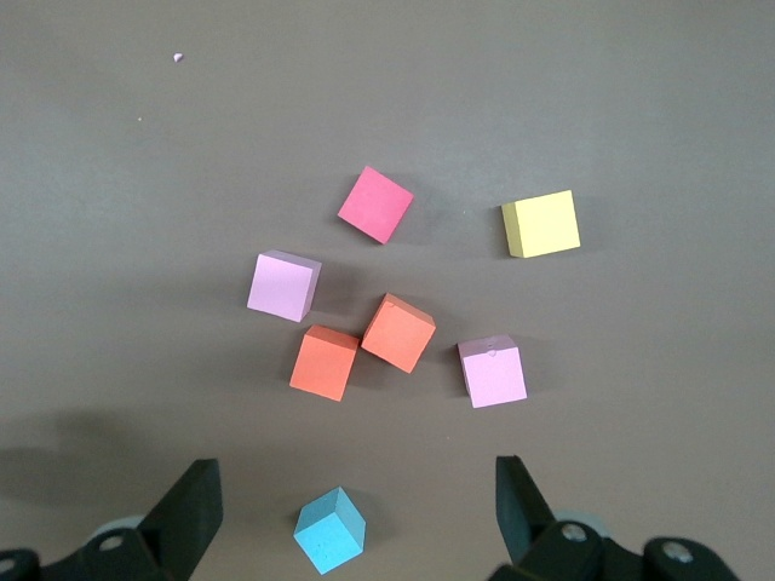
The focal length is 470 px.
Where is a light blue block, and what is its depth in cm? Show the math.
Location: (329, 530)
Endpoints: (302, 550), (358, 512)
Size in the image = √((358 - 302)² + (550 - 512)²) = 68 px
Actual size ≈ 7.8 cm
Depth = focal length · actual size / size in the image = 470 · 7.8 / 68 = 53.9 cm
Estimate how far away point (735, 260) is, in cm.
53.5
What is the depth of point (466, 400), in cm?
57.2
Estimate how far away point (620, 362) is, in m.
0.558
